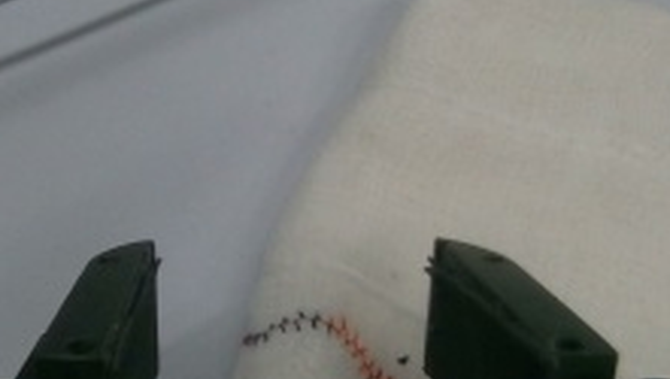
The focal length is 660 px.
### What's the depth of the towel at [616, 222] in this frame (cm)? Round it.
16 centimeters

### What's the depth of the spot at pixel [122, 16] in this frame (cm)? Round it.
17 centimeters

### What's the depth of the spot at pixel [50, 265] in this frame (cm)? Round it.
13 centimeters

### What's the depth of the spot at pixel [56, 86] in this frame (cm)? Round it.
15 centimeters

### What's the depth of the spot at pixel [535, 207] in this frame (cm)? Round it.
16 centimeters

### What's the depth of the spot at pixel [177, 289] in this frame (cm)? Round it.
13 centimeters

